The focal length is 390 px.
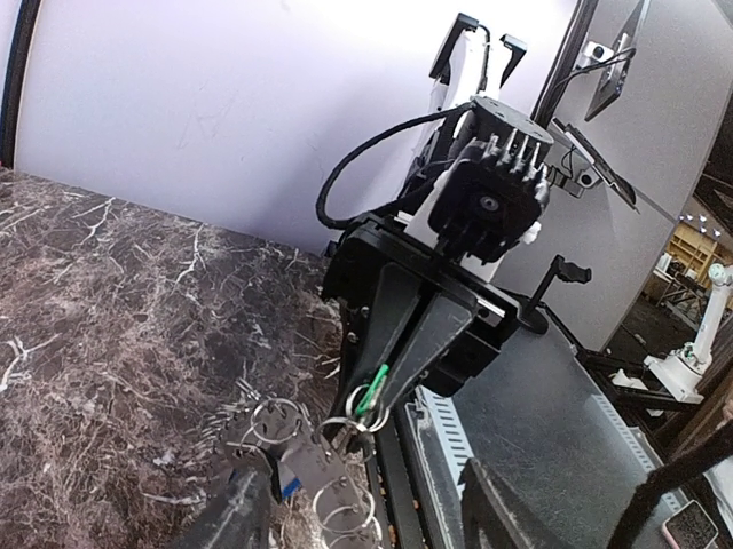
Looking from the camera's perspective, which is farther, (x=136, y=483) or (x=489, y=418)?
(x=489, y=418)

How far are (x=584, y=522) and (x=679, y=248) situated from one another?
558.0 centimetres

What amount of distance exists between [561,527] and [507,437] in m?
0.133

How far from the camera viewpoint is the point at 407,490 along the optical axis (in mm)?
315

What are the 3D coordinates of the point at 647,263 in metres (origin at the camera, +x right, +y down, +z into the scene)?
(1.033, -0.046, 1.136)

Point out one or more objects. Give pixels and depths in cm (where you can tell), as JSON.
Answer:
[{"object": "blue key", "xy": [283, 483]}, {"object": "green key", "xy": [375, 386], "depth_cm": 14.6}, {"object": "grey toothed keyring", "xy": [300, 463]}]

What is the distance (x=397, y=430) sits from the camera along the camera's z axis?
382mm

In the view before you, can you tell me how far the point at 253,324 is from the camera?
17.61 inches

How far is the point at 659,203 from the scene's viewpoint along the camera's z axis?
1.030 metres

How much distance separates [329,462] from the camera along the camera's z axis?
13.5 centimetres

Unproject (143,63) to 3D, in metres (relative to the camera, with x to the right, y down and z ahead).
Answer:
(-0.379, -0.378, 0.555)

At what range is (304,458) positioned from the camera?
0.133 meters

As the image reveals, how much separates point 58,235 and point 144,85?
0.320 metres

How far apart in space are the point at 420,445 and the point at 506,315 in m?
0.230

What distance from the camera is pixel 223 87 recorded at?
1.966ft

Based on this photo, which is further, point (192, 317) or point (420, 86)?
point (420, 86)

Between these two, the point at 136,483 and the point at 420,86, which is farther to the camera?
the point at 420,86

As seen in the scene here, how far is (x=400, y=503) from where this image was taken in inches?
11.76
